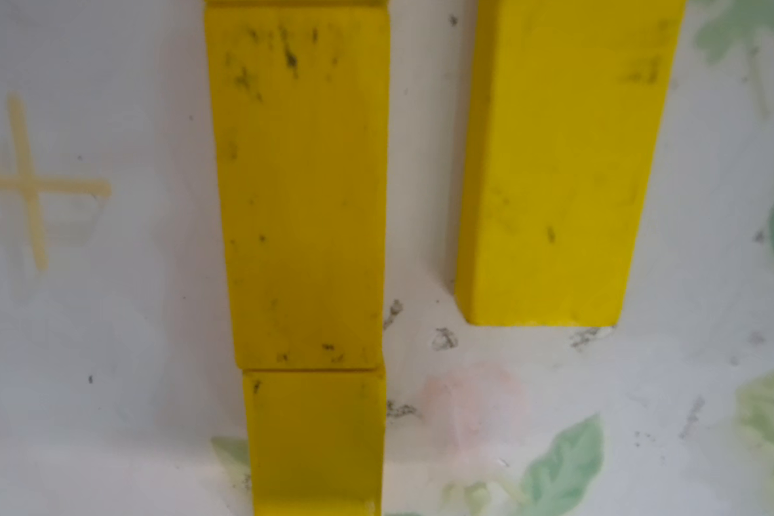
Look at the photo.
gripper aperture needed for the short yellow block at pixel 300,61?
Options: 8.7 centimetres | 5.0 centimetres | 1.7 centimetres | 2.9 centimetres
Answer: 2.9 centimetres
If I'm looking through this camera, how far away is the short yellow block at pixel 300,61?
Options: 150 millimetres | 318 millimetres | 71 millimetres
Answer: 71 millimetres
